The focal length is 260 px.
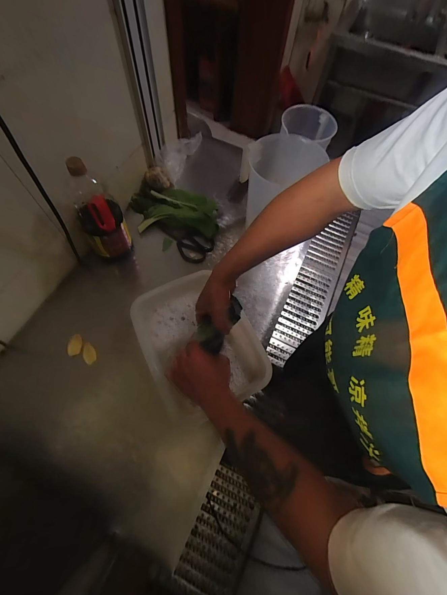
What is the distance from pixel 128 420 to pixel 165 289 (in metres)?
0.317

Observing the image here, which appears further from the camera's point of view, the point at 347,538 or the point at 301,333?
the point at 301,333

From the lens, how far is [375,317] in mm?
321

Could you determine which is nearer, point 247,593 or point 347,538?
point 347,538

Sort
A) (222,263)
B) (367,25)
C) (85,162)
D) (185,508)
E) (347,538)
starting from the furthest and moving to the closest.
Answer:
(367,25), (85,162), (185,508), (222,263), (347,538)

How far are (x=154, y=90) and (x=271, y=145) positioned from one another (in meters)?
0.391

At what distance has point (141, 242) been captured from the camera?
798 mm

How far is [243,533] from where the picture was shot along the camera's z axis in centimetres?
111.7

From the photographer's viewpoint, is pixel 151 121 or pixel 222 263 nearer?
pixel 222 263

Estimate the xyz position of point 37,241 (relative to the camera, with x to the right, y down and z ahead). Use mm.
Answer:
(-454, -138, 639)

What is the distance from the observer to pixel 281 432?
1208 millimetres

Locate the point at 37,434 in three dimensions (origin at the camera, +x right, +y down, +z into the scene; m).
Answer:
(-0.418, 0.310, 0.591)

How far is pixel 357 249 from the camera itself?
6.176ft

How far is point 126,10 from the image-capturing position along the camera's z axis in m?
0.562

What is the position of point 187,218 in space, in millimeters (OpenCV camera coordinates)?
(-111, -245, 813)

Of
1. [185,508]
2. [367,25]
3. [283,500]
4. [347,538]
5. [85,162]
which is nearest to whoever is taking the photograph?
[347,538]

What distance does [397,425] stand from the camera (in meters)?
0.246

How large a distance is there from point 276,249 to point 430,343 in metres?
0.293

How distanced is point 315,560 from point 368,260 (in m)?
0.355

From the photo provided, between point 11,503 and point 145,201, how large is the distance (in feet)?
2.667

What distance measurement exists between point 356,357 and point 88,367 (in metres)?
0.618

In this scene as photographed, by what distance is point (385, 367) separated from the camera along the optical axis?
27.5 cm

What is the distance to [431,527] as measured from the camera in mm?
211
